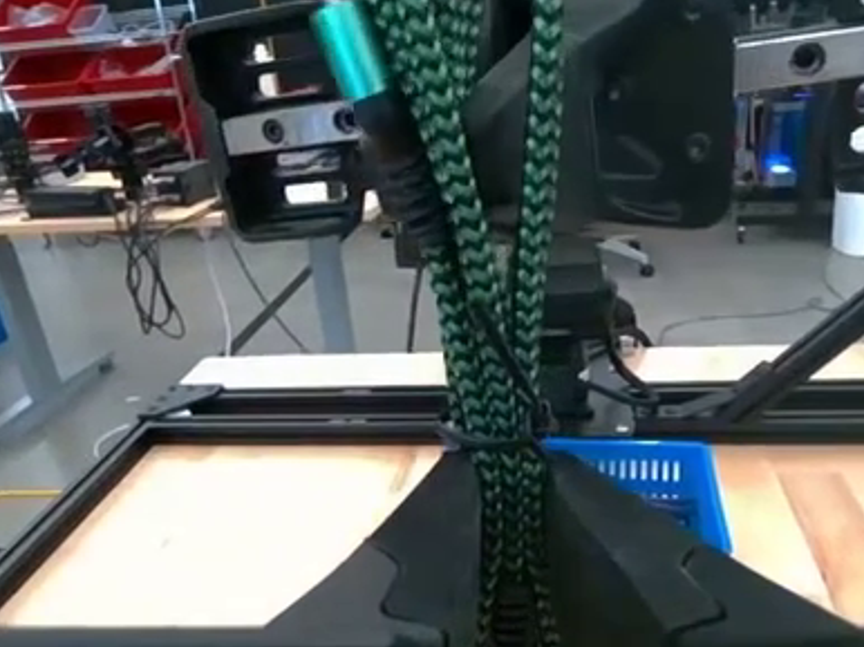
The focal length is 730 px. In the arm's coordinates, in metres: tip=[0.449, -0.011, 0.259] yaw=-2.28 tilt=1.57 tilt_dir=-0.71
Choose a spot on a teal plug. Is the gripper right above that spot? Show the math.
Teal plug: pixel (348, 43)
Where the gripper would land: (516, 488)
Gap right in the picture ≈ -0.018 m
Gap up in the picture ≈ -0.004 m
Picture right, in the arm's axes = (cos(yaw), sin(yaw)) = (cos(-2.28), sin(-2.28)) = (-0.651, -0.759)
Picture up, in the arm's axes = (-sin(yaw), cos(yaw)) = (0.759, -0.651)
Move = gap right × picture right + gap up × picture up = -0.018 × (-0.651, -0.759) + (-0.004) × (0.759, -0.651) = (0.009, 0.016) m
Goal = tip + move = (0.449, -0.011) + (0.009, 0.016) = (0.458, 0.005) m
Distance to move = √(0.009² + 0.016²) = 0.018 m
Lined up (within 0.02 m)? 0.018 < 0.02, so yes
